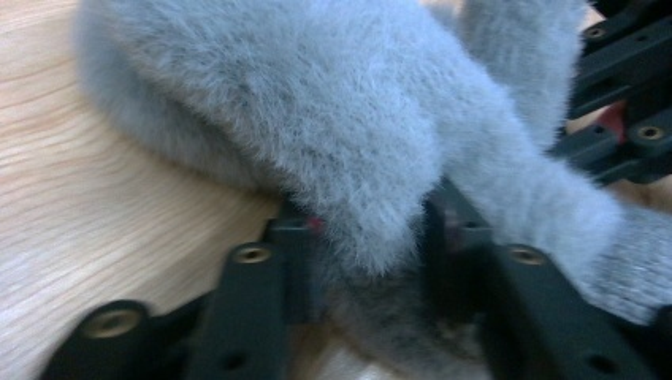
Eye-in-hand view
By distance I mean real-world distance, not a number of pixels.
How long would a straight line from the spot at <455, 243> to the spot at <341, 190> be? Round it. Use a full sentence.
The actual distance between the spot at <455, 243> and the spot at <341, 190> is close to 0.03 m.

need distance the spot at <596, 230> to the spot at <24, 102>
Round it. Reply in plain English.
Straight-line distance, the spot at <596, 230> to the spot at <24, 102>: 0.17 m.

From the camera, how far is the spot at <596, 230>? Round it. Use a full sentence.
The spot at <596, 230> lies at roughly 0.09 m from the camera.

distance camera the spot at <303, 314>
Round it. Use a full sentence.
Relative to the camera, the spot at <303, 314> sits at a depth of 0.07 m.

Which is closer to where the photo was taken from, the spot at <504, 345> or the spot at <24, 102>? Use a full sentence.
In this photo, of the spot at <504, 345> and the spot at <24, 102>, the one closer to the camera is the spot at <504, 345>.

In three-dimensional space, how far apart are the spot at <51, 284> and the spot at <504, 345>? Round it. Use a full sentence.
Measured in 3D, the distance from the spot at <51, 284> to the spot at <504, 345> is 0.10 m.

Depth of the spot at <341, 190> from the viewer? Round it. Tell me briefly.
The spot at <341, 190> sits 0.09 m from the camera.

